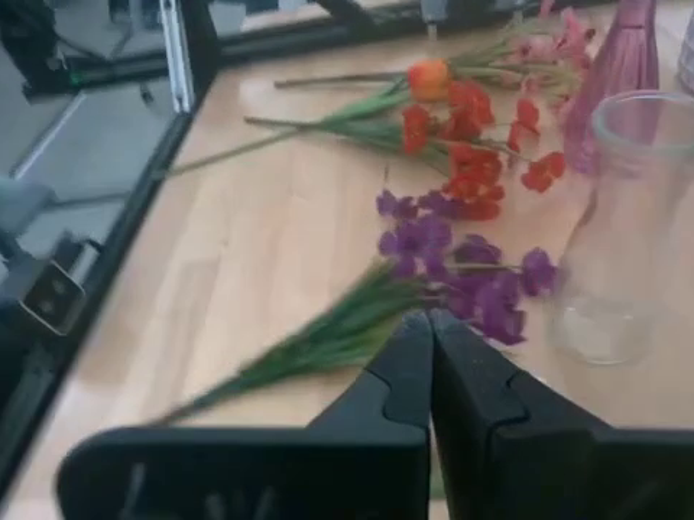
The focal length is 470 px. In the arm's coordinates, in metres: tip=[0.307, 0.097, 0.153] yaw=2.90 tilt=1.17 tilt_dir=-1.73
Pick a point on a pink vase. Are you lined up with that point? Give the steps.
Pink vase: pixel (625, 70)
Spot straight below the gripper: below the image
Gap right in the image ≈ 0.152 m
Gap up in the image ≈ 0.263 m
Image right, in the arm's axes = (cos(yaw), sin(yaw)) = (cos(2.90), sin(2.90)) = (-0.971, 0.239)
Image up, in the arm's axes = (-sin(yaw), cos(yaw)) = (-0.239, -0.971)
Move = gap right × image right + gap up × image up = 0.152 × (-0.971, 0.239) + 0.263 × (-0.239, -0.971) = (-0.210, -0.219) m
Goal = tip + move = (0.307, 0.097) + (-0.210, -0.219) = (0.097, -0.122) m
Distance to move = √((-0.210)² + (-0.219)²) = 0.303 m
Lined up (within 0.02 m)? 0.303 ≥ 0.02, so no
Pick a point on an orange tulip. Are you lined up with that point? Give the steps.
Orange tulip: pixel (428, 72)
Spot straight below the gripper: below the image
Gap right in the image ≈ 0.020 m
Gap up in the image ≈ 0.401 m
Image right, in the arm's axes = (cos(yaw), sin(yaw)) = (cos(2.90), sin(2.90)) = (-0.971, 0.239)
Image up, in the arm's axes = (-sin(yaw), cos(yaw)) = (-0.239, -0.971)
Move = gap right × image right + gap up × image up = 0.020 × (-0.971, 0.239) + 0.401 × (-0.239, -0.971) = (-0.115, -0.385) m
Goal = tip + move = (0.307, 0.097) + (-0.115, -0.385) = (0.192, -0.288) m
Distance to move = √((-0.115)² + (-0.385)²) = 0.402 m
Lined up (within 0.02 m)? 0.402 ≥ 0.02, so no
